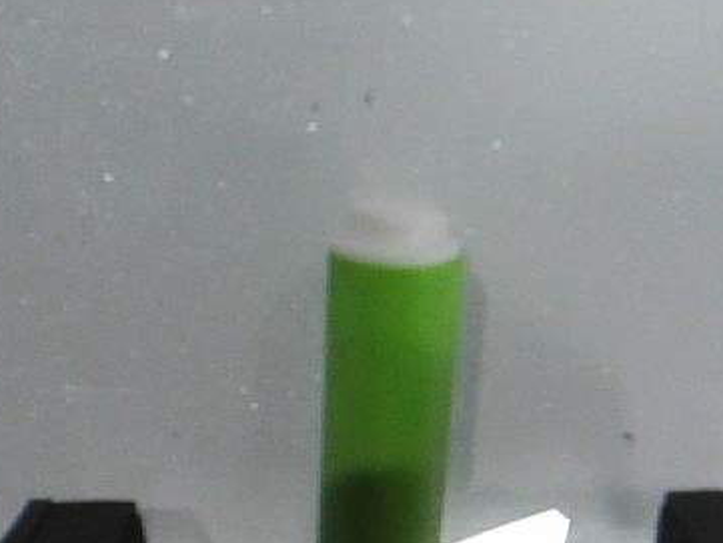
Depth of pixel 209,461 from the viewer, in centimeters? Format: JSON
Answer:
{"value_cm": 12.7}
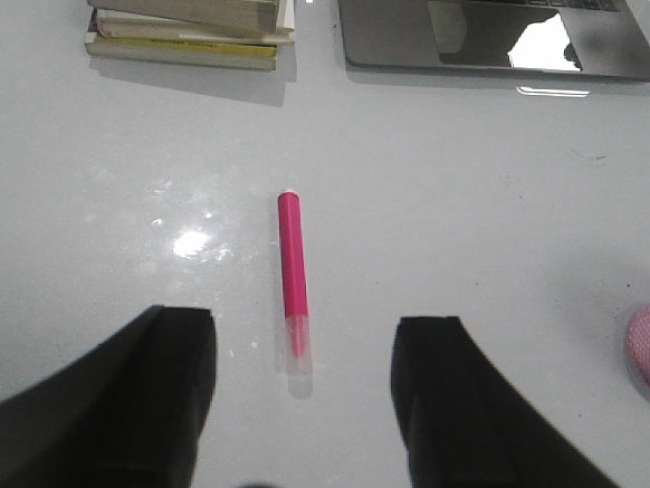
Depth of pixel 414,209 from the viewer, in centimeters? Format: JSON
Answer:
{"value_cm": 41.6}
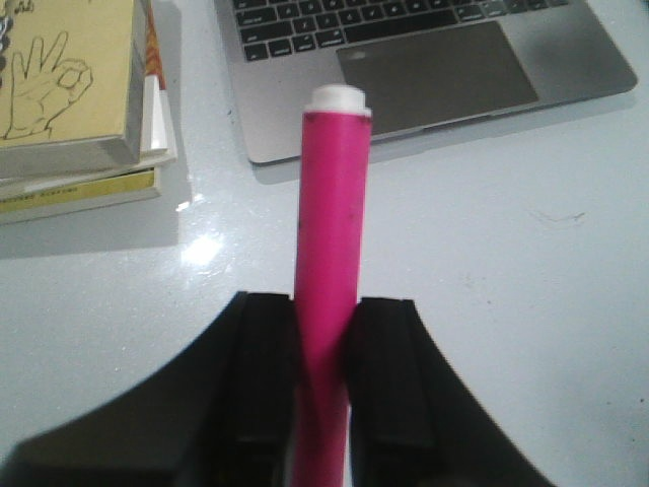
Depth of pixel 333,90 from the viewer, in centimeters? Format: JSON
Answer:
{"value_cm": 10.1}
